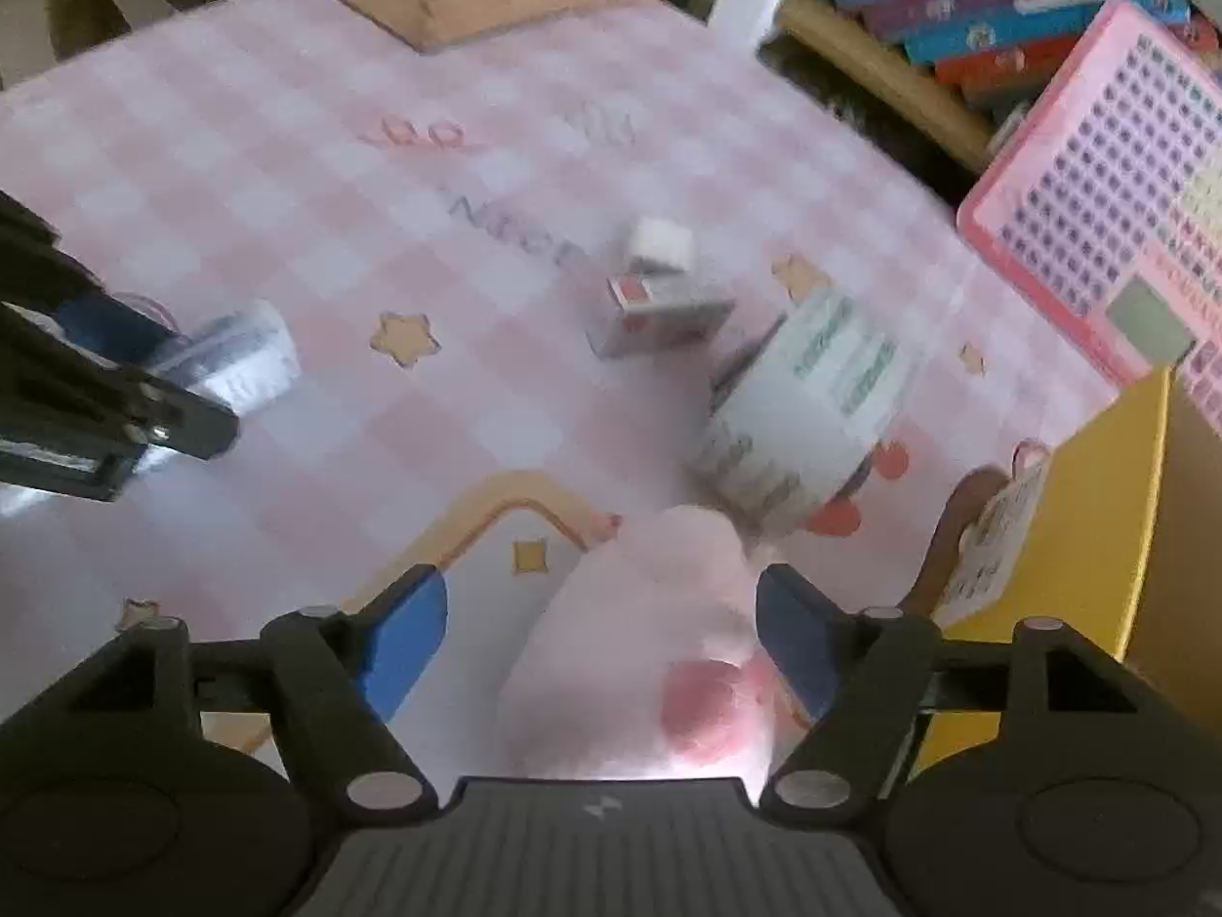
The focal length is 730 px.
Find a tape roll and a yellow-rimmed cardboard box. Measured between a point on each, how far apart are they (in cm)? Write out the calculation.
Tape roll: at (819, 395), depth ≈ 21.9 cm
Yellow-rimmed cardboard box: at (1139, 537), depth ≈ 16.4 cm
Offset in the image plane ≈ 9.6 cm
Depth offset = 21.9 − 16.4 = 5.5 cm
Straight-line distance = √(offset in the image plane² + depth offset²) = √(9.6² + 5.5²) = 11.1 cm
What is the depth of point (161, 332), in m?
0.21
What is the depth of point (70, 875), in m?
0.04
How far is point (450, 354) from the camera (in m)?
0.28
